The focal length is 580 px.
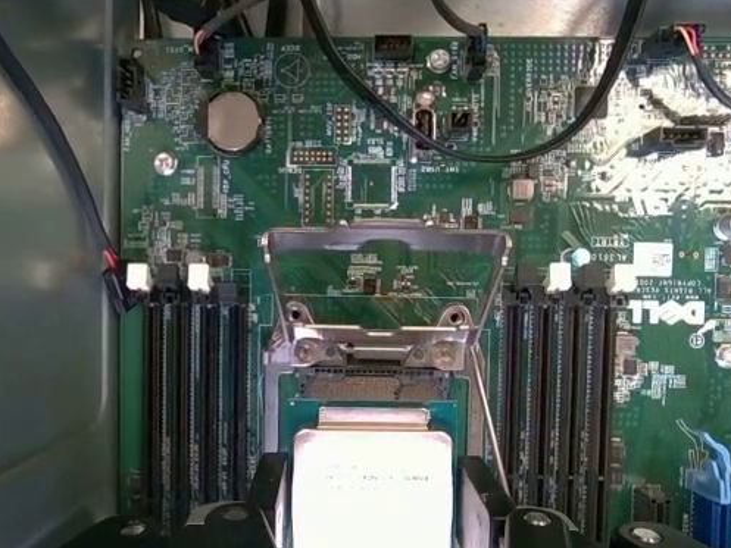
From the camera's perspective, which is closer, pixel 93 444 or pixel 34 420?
pixel 34 420

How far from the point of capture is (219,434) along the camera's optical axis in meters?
0.200

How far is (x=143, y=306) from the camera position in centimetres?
19.7

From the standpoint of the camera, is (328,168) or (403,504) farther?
(328,168)

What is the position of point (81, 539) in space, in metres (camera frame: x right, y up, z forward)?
(-0.048, -0.045, 0.092)

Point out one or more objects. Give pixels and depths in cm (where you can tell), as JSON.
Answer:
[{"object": "socket", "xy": [371, 390]}, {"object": "cpu", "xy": [371, 517], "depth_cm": 13.3}]

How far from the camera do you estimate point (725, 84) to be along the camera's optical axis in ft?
0.678

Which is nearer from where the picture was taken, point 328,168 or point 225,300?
point 225,300

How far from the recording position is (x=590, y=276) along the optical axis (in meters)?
0.188

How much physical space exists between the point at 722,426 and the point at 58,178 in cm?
23.1

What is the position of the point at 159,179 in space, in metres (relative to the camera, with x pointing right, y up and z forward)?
(-0.074, 0.034, 0.204)

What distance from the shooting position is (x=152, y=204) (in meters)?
0.204

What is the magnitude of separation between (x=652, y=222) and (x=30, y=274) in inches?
7.75

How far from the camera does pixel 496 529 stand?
4.34 inches

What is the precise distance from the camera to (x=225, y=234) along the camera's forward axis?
204mm

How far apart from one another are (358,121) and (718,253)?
13.2cm

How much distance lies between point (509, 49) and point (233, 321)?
5.25 inches

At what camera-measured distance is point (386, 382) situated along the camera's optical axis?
200 millimetres
